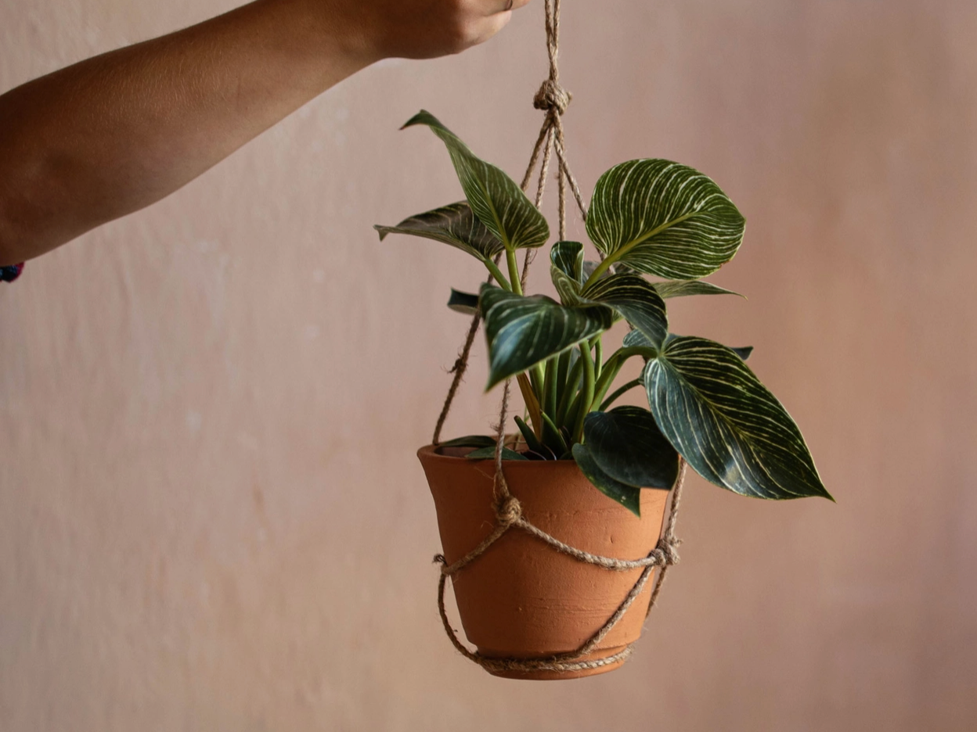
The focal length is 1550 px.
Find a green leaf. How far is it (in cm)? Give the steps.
Pixel: (729, 422)
Edge pixels: (659, 355), (831, 497)
Size in pixels = √((831 − 659)² + (497 − 355)²) = 223 px
True size ≈ 13.4 cm
Distance = focal length × true size / size in pixels = 1550 × 13.4 / 223 = 93.1 cm
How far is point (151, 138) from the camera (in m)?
1.039
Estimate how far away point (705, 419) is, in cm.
93.6
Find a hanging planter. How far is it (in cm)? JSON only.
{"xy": [582, 449], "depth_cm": 95.1}
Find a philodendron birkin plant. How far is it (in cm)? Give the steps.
Pixel: (599, 295)
Edge pixels: (422, 111), (766, 499)
Size in pixels = √((766 − 422)² + (499 − 111)²) = 519 px
True size ≈ 32.3 cm
Distance = focal length × true size / size in pixels = 1550 × 32.3 / 519 = 96.5 cm
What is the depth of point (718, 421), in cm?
93.7
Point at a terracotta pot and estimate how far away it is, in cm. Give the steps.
Pixel: (535, 572)
Edge pixels: (420, 452), (634, 641)
Size in pixels = √((634 − 420)² + (641 − 452)²) = 286 px
True size ≈ 18.4 cm
Distance = focal length × true size / size in pixels = 1550 × 18.4 / 286 = 99.7 cm
